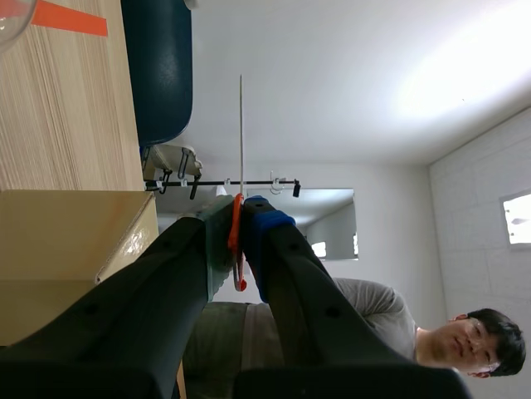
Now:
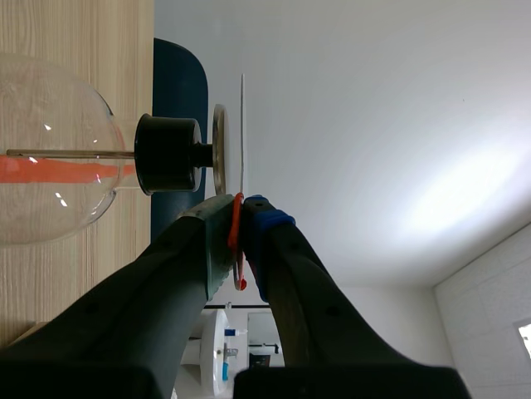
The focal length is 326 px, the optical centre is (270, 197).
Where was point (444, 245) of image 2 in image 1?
[447, 123]
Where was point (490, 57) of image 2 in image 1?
out of view
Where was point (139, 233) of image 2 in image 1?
[118, 99]
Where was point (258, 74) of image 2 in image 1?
out of view
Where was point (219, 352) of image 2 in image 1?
hidden
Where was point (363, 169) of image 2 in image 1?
[372, 33]
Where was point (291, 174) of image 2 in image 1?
[290, 40]
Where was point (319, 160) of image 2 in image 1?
[322, 22]
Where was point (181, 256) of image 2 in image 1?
on the gripper
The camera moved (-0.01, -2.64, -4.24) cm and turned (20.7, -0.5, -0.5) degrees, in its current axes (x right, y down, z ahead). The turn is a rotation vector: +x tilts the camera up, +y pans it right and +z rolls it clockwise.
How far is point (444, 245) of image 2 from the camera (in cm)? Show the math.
In image 1: (447, 123)
Lens distortion: small
Without the rotation = (447, 123) rotated by (-20.7, 0.5, 0.5) degrees = (448, 244)
Parallax in x = 448 − 444 = 4 px, too small to triangulate
Estimated depth ≈ 203.9 cm
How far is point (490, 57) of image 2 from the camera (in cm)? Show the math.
In image 1: out of view, so can't triangulate
Estimated depth ≈ 99.9 cm
